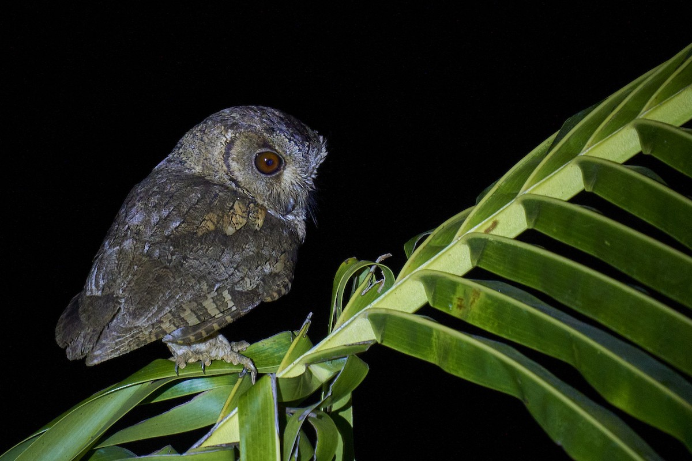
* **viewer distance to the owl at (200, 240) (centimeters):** 37
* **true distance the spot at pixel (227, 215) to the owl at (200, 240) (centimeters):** 2
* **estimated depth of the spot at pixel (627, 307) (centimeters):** 20
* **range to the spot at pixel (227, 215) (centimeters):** 38
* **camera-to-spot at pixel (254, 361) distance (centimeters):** 35
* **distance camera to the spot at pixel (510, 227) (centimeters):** 25
